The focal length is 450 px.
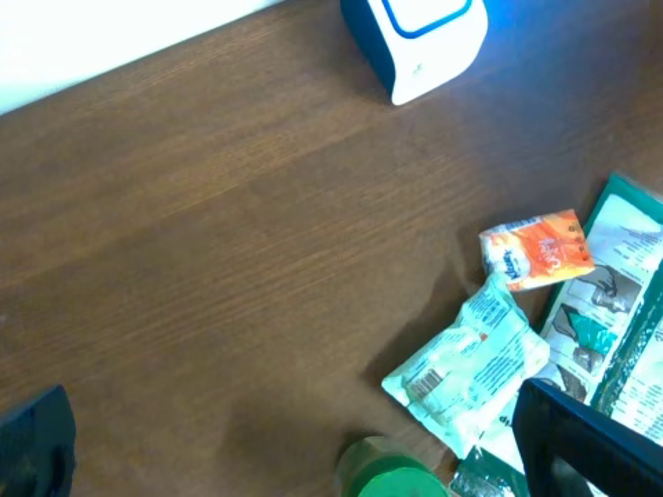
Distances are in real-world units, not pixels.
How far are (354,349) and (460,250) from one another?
126 mm

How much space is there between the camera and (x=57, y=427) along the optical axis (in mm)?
85

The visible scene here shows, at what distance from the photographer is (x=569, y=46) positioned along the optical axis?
447 mm

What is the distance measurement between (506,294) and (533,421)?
11.28 inches

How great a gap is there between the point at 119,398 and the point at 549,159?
42.5 centimetres

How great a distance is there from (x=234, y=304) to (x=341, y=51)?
0.254m

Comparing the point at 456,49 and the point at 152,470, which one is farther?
the point at 456,49

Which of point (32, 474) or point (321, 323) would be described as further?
point (321, 323)

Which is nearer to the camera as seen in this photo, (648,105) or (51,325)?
(51,325)

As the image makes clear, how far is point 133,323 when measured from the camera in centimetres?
35.8

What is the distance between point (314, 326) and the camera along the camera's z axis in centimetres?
37.3

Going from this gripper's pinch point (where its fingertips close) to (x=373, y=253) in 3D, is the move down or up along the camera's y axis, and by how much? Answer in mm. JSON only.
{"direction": "up", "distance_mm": 30}

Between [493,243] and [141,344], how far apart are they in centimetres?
30.2

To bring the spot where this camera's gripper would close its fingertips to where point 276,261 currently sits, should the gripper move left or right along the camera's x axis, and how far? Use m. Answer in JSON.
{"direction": "left", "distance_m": 0.039}

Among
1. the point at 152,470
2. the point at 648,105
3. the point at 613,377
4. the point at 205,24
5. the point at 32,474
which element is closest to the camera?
the point at 32,474

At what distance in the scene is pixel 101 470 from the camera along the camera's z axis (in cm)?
33.5

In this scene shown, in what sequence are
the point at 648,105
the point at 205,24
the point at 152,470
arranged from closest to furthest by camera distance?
the point at 152,470 < the point at 205,24 < the point at 648,105

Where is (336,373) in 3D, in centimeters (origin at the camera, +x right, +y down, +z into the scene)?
(0.3, 10.2, 36.8)

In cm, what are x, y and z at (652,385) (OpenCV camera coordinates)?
(25.7, 11.1, 37.7)

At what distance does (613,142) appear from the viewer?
43.1 cm

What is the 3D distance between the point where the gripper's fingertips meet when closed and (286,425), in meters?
0.284

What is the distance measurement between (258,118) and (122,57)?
13.6 centimetres

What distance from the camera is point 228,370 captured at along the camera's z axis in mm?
359

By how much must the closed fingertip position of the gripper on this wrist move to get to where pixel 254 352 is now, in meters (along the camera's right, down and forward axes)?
(-0.055, 0.051, 0.269)

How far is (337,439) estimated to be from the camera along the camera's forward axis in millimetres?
358

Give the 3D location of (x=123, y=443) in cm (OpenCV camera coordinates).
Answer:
(-16.5, 15.5, 34.0)

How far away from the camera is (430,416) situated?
348 mm
